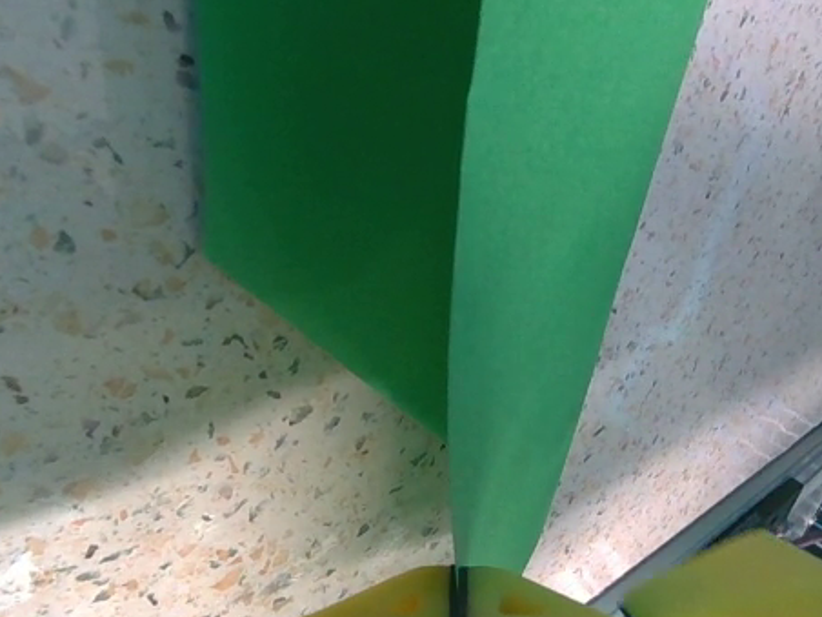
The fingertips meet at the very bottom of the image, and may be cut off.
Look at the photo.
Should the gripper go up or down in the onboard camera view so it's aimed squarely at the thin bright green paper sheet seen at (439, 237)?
Up

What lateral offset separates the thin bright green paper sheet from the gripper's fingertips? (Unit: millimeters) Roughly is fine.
Left by 2mm

